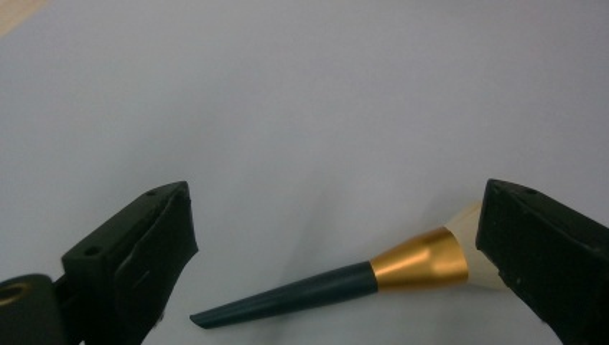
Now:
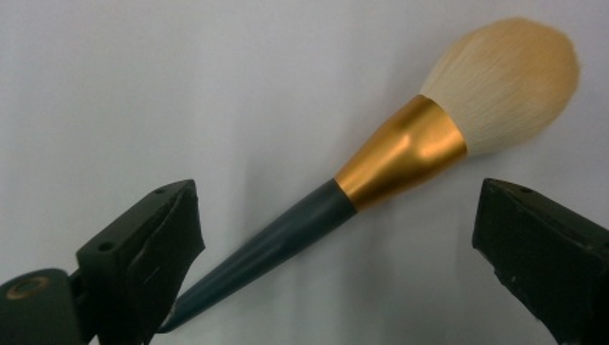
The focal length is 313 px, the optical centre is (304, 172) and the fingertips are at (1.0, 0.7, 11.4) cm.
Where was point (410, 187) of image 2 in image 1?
[420, 290]
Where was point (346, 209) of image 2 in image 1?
[369, 285]
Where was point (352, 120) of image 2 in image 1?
[392, 228]
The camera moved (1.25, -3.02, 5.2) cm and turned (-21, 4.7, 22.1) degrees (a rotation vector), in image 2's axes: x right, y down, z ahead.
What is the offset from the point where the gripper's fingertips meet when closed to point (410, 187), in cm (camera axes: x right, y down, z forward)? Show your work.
Same point in image 1: (420, 290)
Lens distortion: small
Corrected for the turn = (420, 290) rotated by (21, -4.7, -22.1) degrees = (400, 128)
Shift in y = 128 - 187 = -59 px
Pixels from centre = 128 - 172 = -44 px
Depth = (focal length * move down - pixels from centre * move ahead) / shift = (313 * (-3.02) - (-44) * 5.2) / (-59) = (-945.26 - (-228.8)) / (-59) = -716.46 / (-59) = 12.1 cm
Right of the camera = (x - centre x) * depth / focal length = (410 - 304) * 12.1 / 313 = 4.1 cm
Down from the camera = (y - centre y) * depth / focal length = (187 - 172) * 12.1 / 313 = 0.6 cm
From the fingertips = (right, down, depth) - fingertips = (4.1, 0.6, 12.1) - (1.0, 0.7, 11.4) = (3.1, -0.1, 0.7) cm
If I closed now, would that point be between the fingertips? maybe
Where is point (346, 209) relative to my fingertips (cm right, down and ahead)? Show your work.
Same point in image 1: (369, 285)
Lens distortion: small
Corrected for the turn = (369, 285) rotated by (21, -4.7, -22.1) degrees = (355, 142)
Shift in y = 142 - 209 = -67 px
Pixels from centre = 142 - 172 = -30 px
Depth = (focal length * move down - pixels from centre * move ahead) / shift = (313 * (-3.02) - (-30) * 5.2) / (-67) = (-945.26 - (-156)) / (-67) = -789.26 / (-67) = 11.8 cm
Right of the camera = (x - centre x) * depth / focal length = (346 - 304) * 11.8 / 313 = 1.6 cm
Down from the camera = (y - centre y) * depth / focal length = (209 - 172) * 11.8 / 313 = 1.4 cm
From the fingertips = (right, down, depth) - fingertips = (1.6, 1.4, 11.8) - (1.0, 0.7, 11.4) = (0.6, 0.7, 0.4) cm
If I closed now, would that point be between the fingertips? yes
